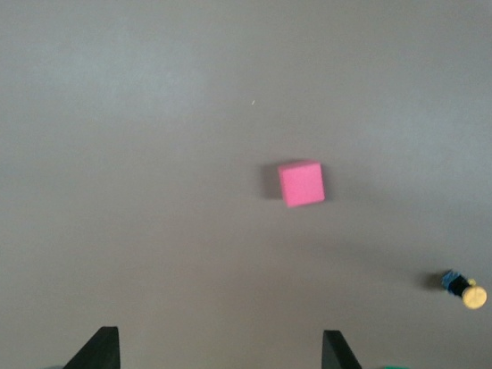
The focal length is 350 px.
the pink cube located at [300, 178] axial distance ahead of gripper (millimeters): 386
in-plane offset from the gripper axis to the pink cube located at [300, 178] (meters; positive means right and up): (0.099, 0.091)
